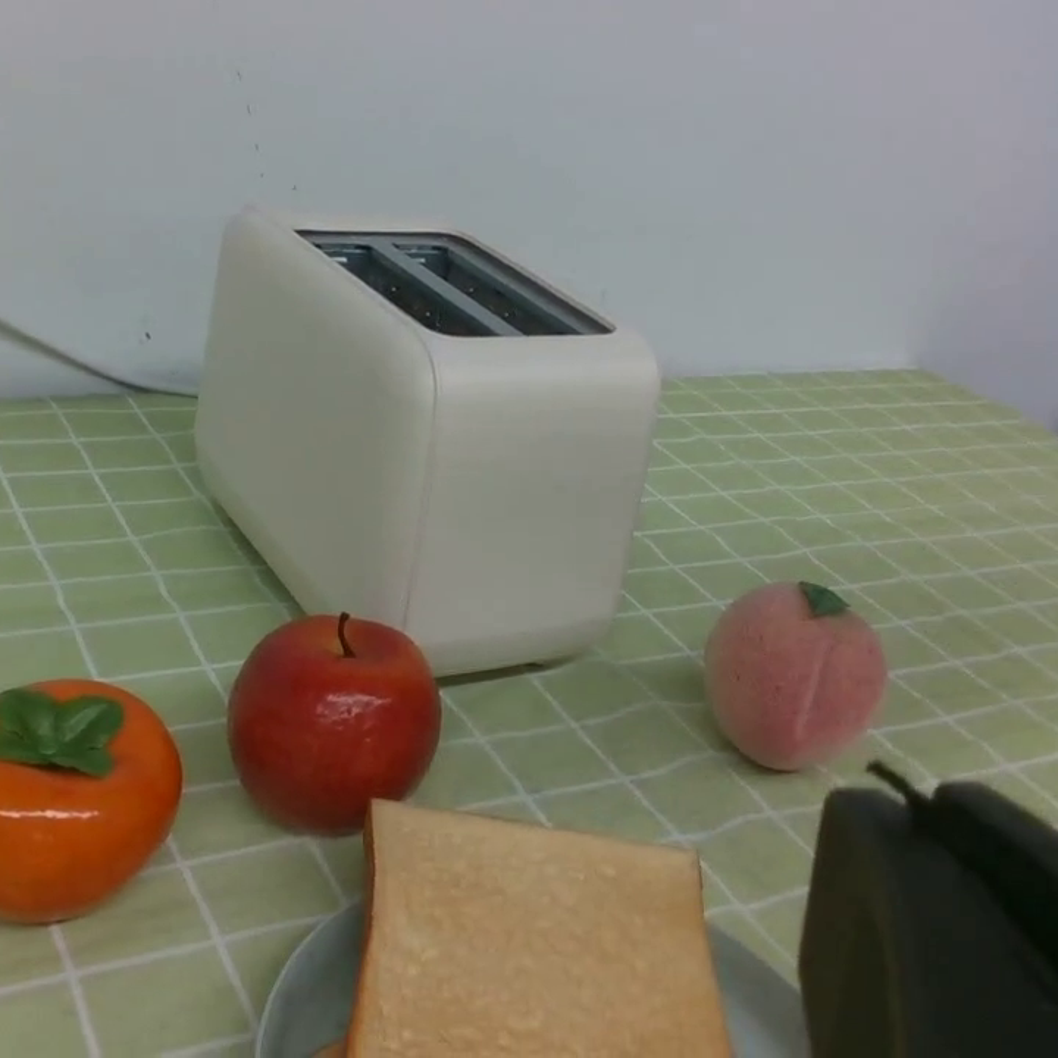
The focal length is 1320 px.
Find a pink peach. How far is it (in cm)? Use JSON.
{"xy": [794, 675], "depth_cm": 53.9}
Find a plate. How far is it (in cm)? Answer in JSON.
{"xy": [301, 998], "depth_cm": 40.1}
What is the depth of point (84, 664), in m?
0.56
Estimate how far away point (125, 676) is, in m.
0.55
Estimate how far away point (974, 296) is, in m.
1.17
